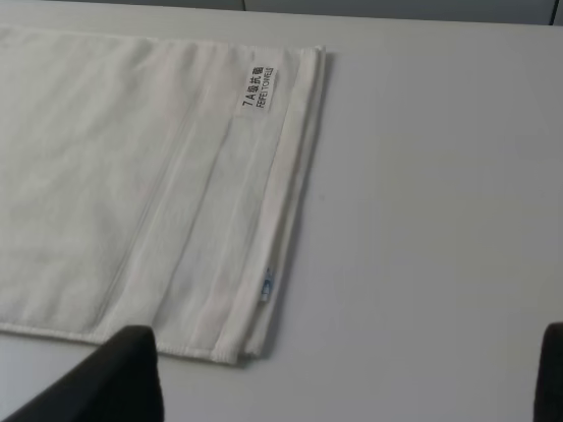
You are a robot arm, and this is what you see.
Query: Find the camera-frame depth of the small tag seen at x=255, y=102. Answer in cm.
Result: I'd estimate 55.5 cm.
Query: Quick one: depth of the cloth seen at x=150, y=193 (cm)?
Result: 48.8 cm.
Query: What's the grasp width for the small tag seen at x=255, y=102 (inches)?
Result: Roughly 1.0 in.
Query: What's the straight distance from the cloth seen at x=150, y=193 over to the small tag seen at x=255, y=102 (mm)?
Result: My estimate is 129 mm.
